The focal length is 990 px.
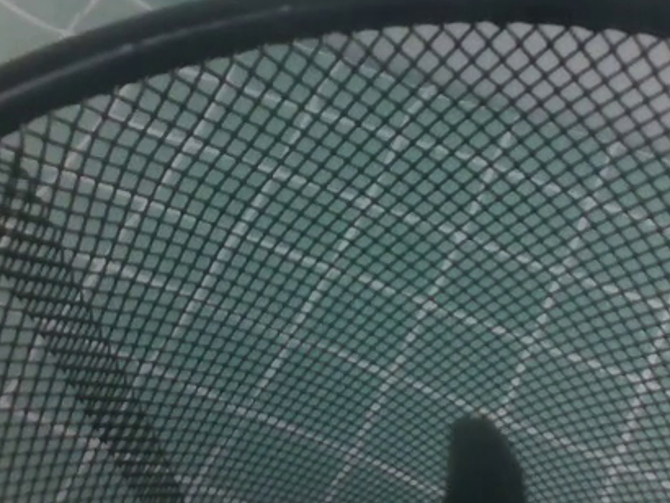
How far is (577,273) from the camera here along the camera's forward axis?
0.482 m

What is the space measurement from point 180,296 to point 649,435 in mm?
223

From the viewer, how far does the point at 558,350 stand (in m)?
0.454

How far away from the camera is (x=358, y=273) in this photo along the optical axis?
48.4cm

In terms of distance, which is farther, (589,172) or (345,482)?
(589,172)

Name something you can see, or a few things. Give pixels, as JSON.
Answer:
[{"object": "mesh", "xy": [319, 226]}]

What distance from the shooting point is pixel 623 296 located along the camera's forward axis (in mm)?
468

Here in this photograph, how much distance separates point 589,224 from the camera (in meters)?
0.503

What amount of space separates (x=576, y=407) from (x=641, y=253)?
96 mm

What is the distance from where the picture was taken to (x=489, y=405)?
439 mm

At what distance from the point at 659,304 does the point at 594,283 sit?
0.104ft

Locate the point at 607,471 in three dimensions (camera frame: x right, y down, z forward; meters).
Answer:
(0.117, 0.094, 0.421)

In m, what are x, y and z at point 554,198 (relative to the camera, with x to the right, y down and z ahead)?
(0.113, -0.027, 0.511)

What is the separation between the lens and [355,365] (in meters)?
0.455

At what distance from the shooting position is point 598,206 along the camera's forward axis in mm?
507

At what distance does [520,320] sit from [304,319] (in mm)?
102
